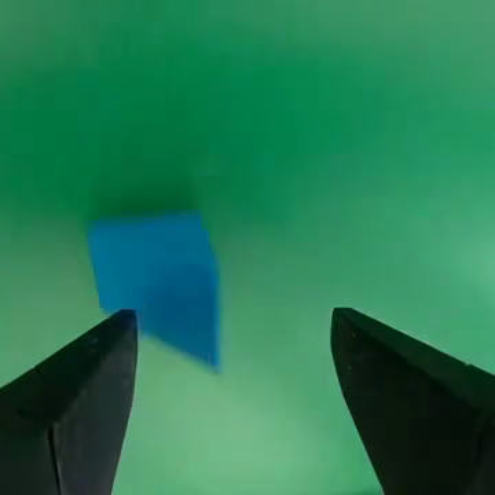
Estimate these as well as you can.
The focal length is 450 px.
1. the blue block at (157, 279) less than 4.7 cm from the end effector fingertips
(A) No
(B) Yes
(B)
